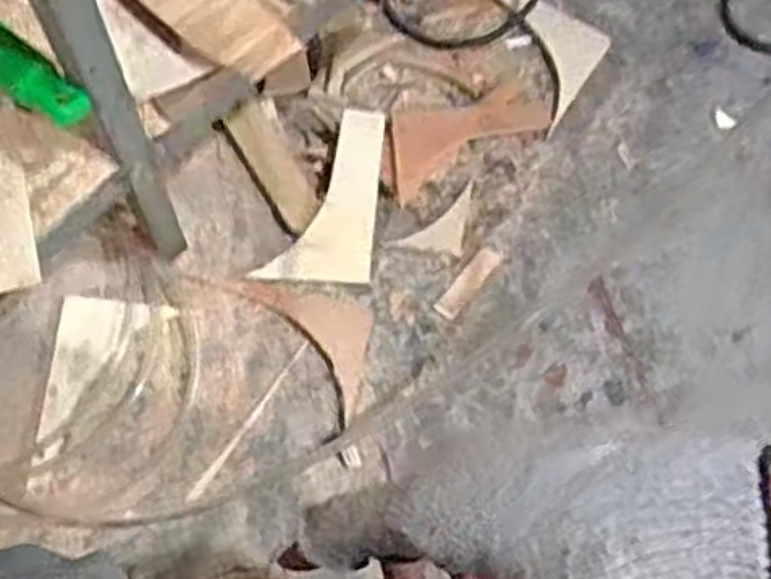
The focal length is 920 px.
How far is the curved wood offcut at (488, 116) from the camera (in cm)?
78.1
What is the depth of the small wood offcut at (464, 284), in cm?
74.5
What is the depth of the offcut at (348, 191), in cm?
74.7
